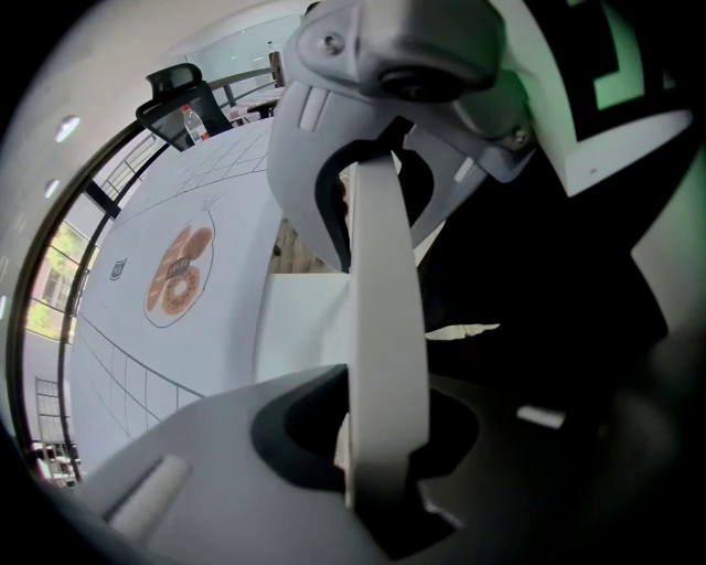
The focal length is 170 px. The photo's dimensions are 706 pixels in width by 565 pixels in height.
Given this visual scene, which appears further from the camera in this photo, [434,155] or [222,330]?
[222,330]

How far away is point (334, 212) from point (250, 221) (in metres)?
0.151

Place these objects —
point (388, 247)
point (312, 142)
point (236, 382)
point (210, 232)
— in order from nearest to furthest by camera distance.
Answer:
point (312, 142) < point (388, 247) < point (236, 382) < point (210, 232)

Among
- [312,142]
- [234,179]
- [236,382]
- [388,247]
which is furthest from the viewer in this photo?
[234,179]

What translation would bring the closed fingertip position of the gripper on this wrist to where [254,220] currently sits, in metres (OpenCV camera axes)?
(-0.130, -0.127, 0.062)

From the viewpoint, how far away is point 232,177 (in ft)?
0.702

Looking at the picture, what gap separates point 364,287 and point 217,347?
5.68 inches

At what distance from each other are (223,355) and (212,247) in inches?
4.81

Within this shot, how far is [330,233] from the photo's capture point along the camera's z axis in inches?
3.33

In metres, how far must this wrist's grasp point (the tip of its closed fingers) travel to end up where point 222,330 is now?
0.127

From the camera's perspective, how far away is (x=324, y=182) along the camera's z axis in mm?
63

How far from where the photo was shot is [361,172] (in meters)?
0.079

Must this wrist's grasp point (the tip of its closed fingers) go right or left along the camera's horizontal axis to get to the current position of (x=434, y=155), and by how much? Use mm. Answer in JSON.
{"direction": "right", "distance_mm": 23}

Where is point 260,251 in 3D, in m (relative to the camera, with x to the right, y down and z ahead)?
(-0.098, -0.031, 0.154)

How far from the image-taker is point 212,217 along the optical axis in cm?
17.4

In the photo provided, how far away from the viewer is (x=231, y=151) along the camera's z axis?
26.6 centimetres

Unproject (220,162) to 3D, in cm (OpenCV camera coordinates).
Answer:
(-28.9, -25.2, 24.6)

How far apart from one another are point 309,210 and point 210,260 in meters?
0.158

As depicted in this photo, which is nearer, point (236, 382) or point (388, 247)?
point (388, 247)

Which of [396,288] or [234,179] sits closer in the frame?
[396,288]

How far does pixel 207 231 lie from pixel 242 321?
140 millimetres

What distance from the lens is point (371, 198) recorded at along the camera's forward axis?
0.239 feet

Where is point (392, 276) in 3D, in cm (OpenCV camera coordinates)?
(1.4, -0.2, 6.4)

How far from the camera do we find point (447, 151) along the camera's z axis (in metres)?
0.052

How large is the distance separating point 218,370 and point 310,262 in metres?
0.929

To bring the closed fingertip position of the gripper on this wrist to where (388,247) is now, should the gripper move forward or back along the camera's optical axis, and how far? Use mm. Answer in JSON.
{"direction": "back", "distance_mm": 43}

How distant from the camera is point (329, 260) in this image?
0.344 ft
